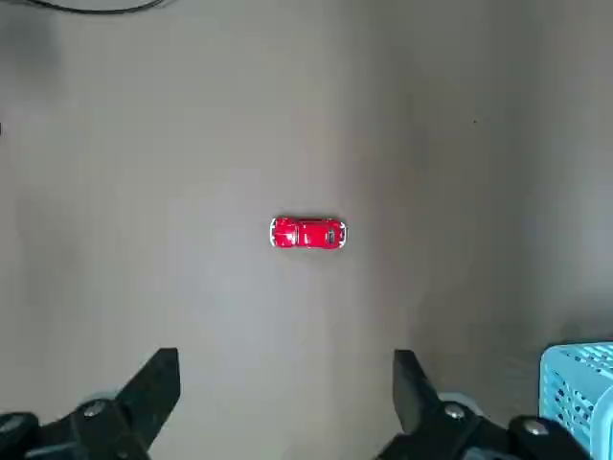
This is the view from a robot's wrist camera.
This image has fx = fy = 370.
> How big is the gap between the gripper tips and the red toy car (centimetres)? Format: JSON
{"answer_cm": 40.9}
